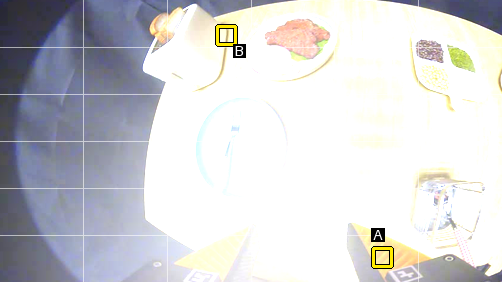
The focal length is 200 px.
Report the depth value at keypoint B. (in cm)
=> Around 50.9 cm
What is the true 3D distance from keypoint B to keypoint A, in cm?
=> Around 63.3 cm
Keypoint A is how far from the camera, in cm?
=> Around 6.8 cm
